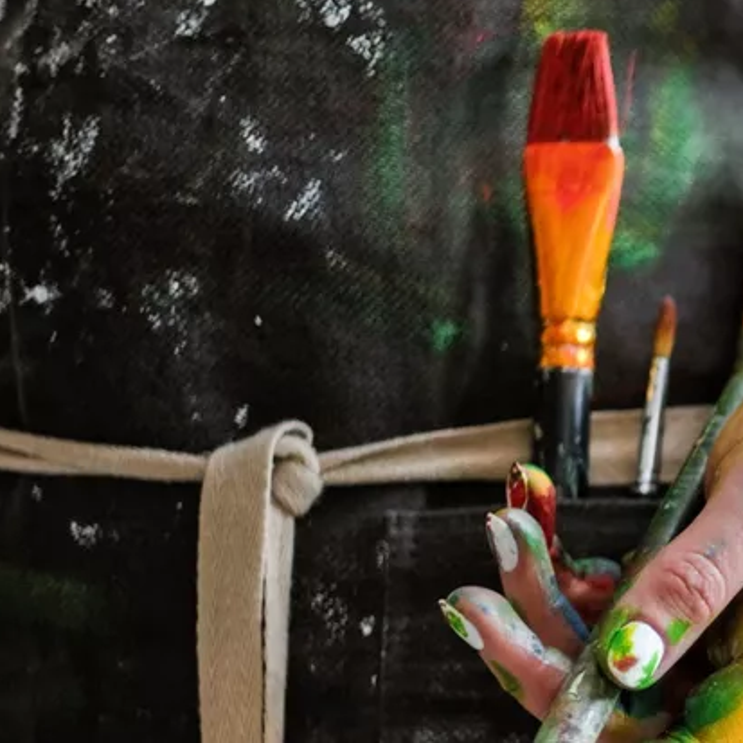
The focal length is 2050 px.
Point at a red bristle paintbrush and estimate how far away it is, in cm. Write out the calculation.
Pixel: (571, 240)
Edges: (563, 495), (578, 31)
Apparent size = sqrt((578 - 563)^2 + (495 - 31)^2) = 464 px
Real size: about 15.5 cm
Depth = focal length * real size / apparent size = 2050 * 15.5 / 464 = 68.5 cm
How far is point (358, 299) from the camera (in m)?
0.698
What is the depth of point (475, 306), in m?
0.702
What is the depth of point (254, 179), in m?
0.697
